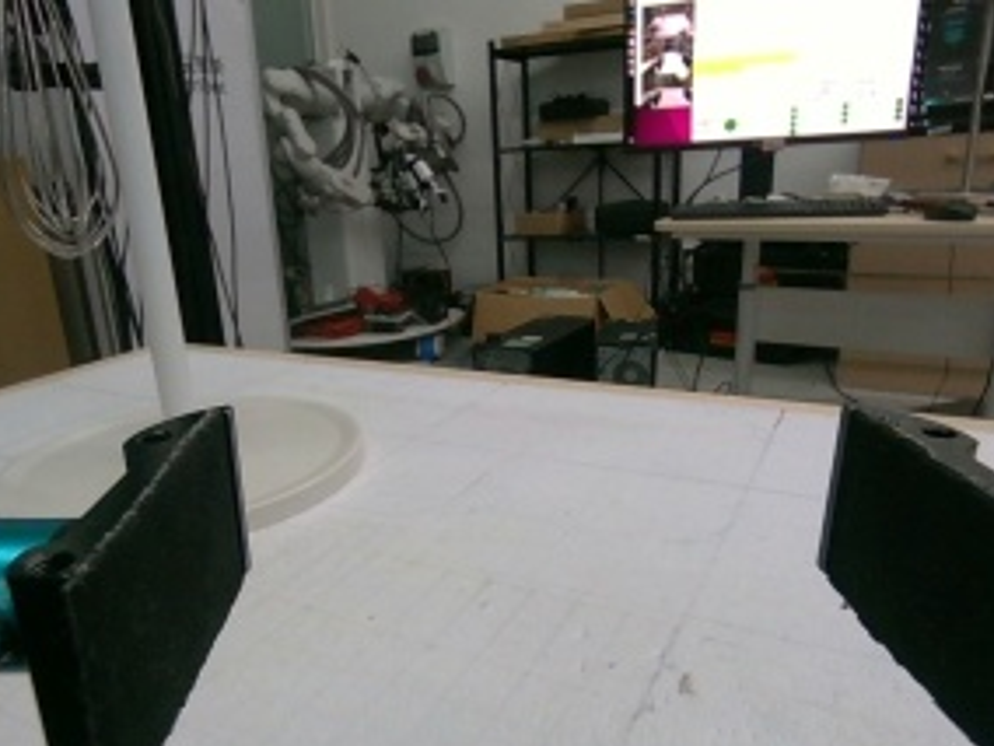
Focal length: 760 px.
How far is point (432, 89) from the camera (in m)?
3.355
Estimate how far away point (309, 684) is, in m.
0.258
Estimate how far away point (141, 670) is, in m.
0.075
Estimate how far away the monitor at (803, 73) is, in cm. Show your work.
True size ≈ 61.6 cm
Opposite edges: (631, 73), (915, 73)
Size in pixels = 915 − 631 = 284 px
Distance from the camera = focal length × true size / size in pixels = 760 × 61.6 / 284 = 164.8 cm
